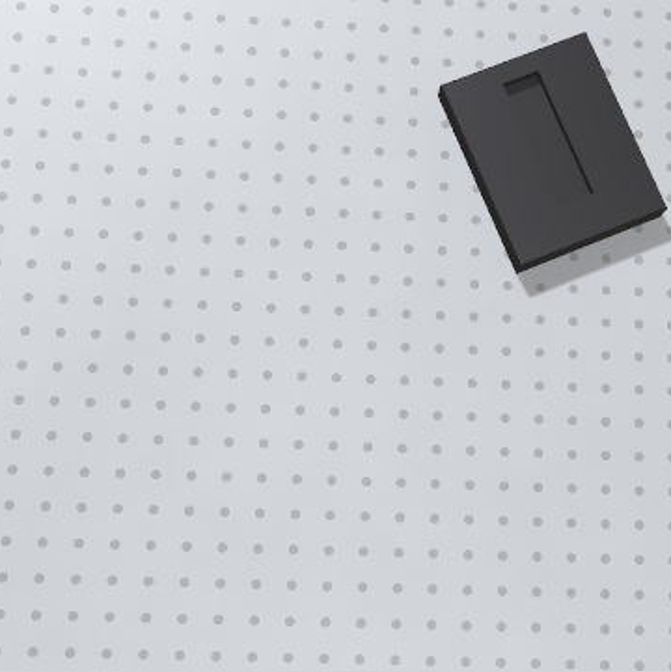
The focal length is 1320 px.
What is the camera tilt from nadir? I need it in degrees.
11 degrees
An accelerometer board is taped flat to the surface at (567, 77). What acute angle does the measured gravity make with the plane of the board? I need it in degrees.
90 degrees
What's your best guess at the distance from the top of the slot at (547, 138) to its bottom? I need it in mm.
4 millimetres
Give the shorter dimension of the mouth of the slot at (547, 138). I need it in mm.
12 millimetres
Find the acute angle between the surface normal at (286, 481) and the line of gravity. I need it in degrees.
0 degrees
